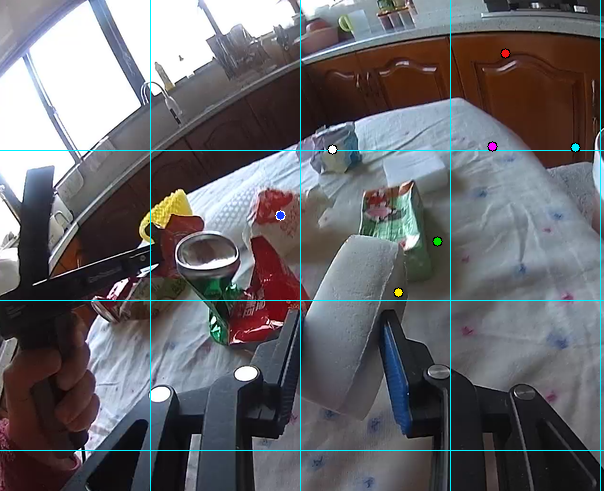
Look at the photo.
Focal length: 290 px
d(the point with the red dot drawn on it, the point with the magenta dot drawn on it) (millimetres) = 523
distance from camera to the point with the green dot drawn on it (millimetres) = 205
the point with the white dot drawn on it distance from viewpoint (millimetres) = 326
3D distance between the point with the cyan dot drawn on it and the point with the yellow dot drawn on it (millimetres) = 763
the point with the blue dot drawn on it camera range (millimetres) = 263
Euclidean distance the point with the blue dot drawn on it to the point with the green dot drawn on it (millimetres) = 136
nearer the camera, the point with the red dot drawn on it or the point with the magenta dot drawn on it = point with the magenta dot drawn on it
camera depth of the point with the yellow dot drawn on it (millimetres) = 123
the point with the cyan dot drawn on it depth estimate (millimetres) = 458
